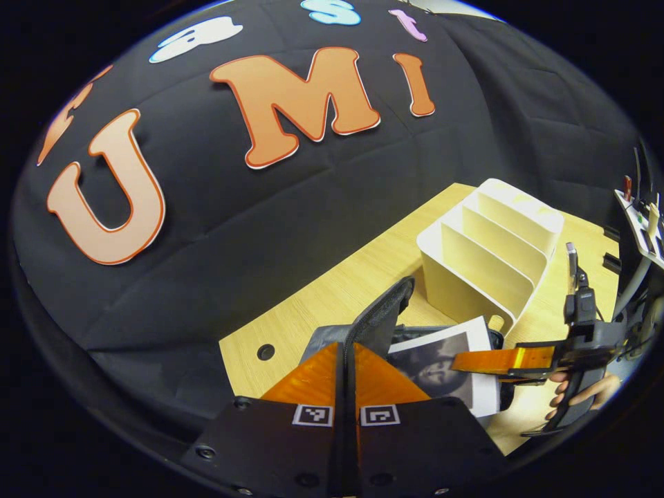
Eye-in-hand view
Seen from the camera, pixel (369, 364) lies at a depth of 10 cm.
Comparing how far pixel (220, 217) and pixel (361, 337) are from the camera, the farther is pixel (220, 217).
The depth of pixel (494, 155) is 87 cm.
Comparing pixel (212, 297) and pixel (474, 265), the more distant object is pixel (212, 297).
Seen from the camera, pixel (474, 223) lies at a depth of 45 cm.
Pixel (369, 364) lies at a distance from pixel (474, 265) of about 41 cm.
